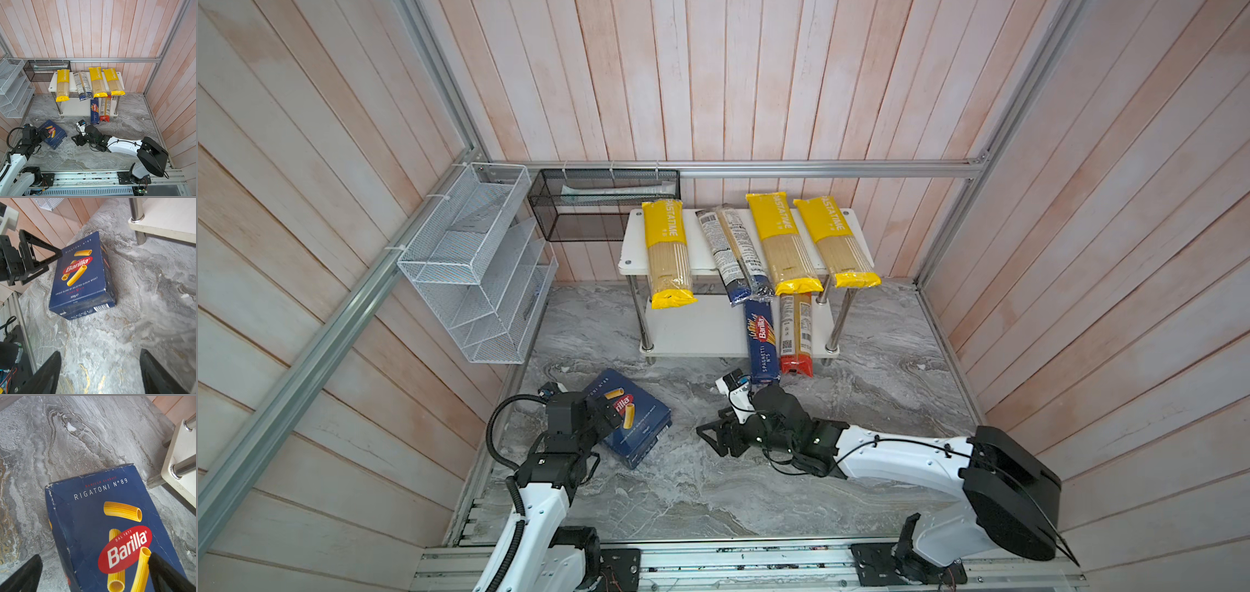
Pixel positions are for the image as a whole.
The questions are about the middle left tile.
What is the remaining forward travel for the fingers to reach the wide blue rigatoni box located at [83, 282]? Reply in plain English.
Along the tool axis, the wide blue rigatoni box located at [83, 282] sits beyond the tool tip by 15.5cm.
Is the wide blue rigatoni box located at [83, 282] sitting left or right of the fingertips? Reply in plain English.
To grasp the wide blue rigatoni box located at [83, 282], the jaws have to slide left.
